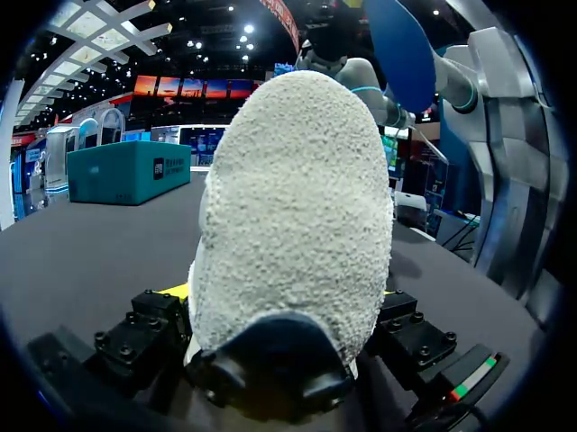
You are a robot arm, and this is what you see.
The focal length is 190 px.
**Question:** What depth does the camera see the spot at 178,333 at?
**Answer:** 6.0 centimeters.

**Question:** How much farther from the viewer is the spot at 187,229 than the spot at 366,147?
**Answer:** 19.8 centimeters.

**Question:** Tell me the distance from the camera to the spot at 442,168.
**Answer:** 163.5 centimeters.

